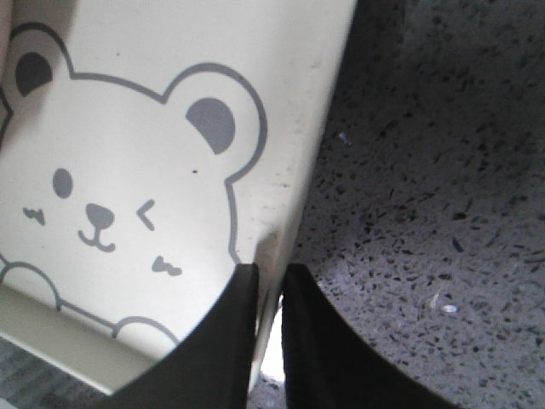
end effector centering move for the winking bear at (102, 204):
6 cm left; 1 cm up
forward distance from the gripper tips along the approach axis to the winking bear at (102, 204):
5 cm
